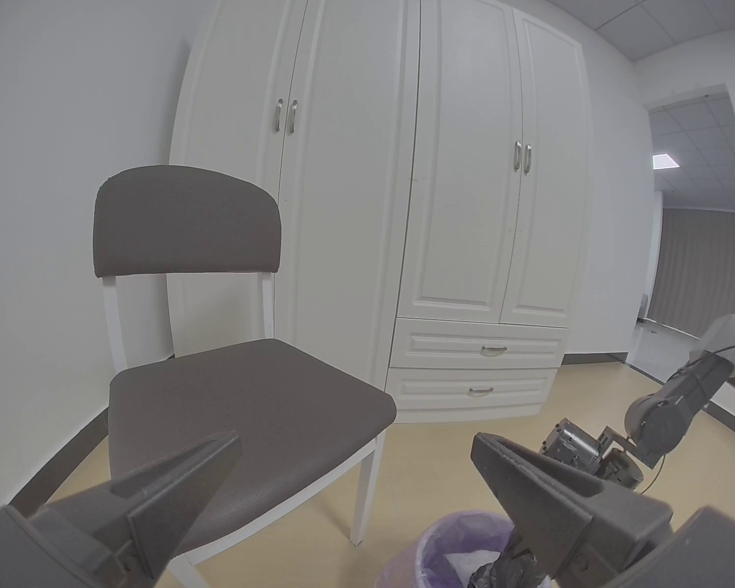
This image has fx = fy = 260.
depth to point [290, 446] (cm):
25.8
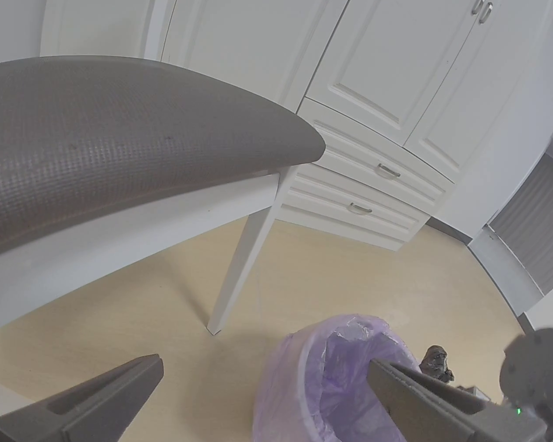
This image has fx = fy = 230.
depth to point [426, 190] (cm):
87.4
